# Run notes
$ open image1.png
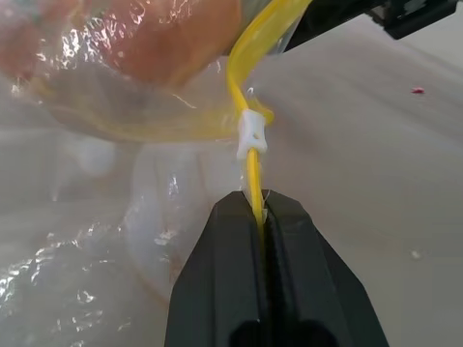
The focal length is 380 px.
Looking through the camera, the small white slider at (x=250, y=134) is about 10 centimetres away.
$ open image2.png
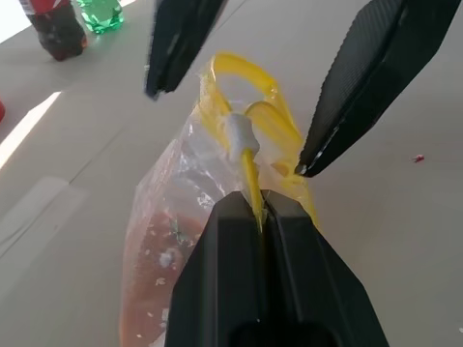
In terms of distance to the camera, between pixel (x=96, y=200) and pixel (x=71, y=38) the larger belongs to pixel (x=71, y=38).
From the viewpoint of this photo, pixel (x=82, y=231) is 26 centimetres away.
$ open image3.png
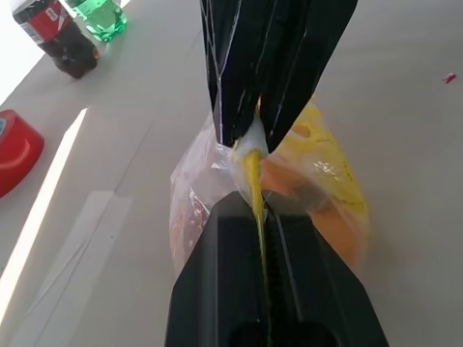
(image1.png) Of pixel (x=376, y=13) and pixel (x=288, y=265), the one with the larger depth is pixel (x=376, y=13).
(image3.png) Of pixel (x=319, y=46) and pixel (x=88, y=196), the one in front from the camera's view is pixel (x=319, y=46).
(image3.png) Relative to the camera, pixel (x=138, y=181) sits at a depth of 32 centimetres.
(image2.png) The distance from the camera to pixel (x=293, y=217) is 8 centimetres.
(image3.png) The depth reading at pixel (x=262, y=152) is 9 centimetres.
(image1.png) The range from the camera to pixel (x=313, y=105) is 17 centimetres.
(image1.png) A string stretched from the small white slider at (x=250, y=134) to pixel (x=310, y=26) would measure 7 centimetres.
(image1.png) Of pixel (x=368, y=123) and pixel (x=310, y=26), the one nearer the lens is pixel (x=310, y=26).
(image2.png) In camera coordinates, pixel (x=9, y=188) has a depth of 31 centimetres.
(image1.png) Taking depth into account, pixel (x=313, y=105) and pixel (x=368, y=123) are 3 centimetres apart.
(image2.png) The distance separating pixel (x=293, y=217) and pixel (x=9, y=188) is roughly 31 centimetres.
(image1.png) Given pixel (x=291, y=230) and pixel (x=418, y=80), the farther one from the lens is pixel (x=418, y=80).
